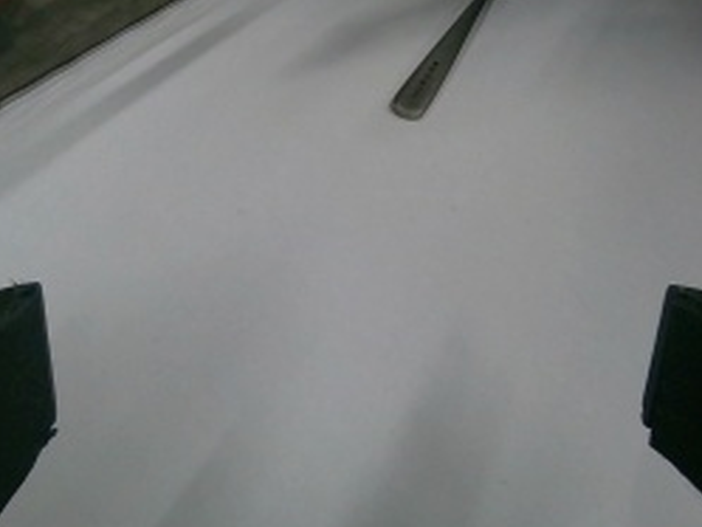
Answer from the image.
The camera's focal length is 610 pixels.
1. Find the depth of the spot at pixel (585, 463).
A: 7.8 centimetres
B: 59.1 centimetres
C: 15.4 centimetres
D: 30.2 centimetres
C
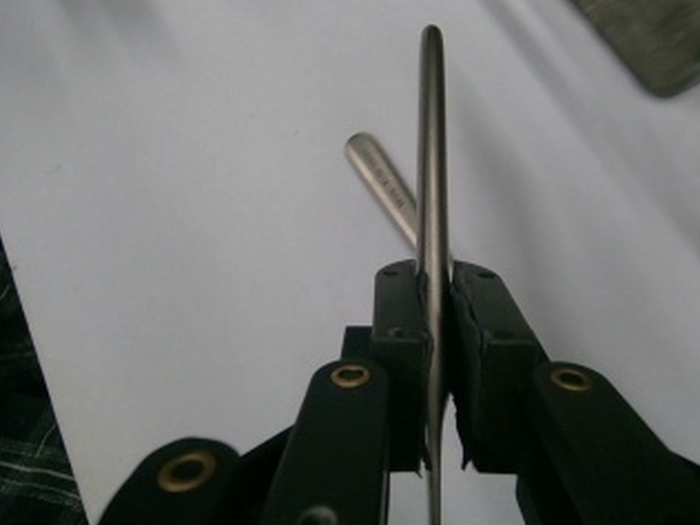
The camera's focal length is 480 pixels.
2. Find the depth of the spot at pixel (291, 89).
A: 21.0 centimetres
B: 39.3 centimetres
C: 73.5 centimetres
A
